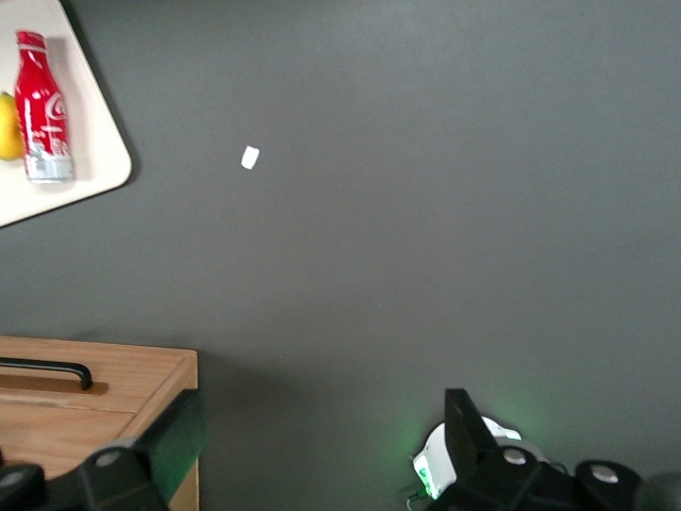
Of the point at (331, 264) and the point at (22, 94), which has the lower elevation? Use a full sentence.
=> Of the point at (331, 264) and the point at (22, 94), the point at (331, 264) is lower.
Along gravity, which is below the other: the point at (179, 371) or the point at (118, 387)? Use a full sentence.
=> Of the point at (179, 371) and the point at (118, 387), the point at (179, 371) is lower.
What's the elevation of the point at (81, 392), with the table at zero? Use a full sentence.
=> The point at (81, 392) is 0.120 meters above the table.
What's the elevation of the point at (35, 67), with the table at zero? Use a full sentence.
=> The point at (35, 67) is 0.045 meters above the table.
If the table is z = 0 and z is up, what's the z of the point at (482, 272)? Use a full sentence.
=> Measured up from the table, the point at (482, 272) is at 0.000 meters.
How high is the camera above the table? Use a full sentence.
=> The lens's height over the table is 0.612 meters.
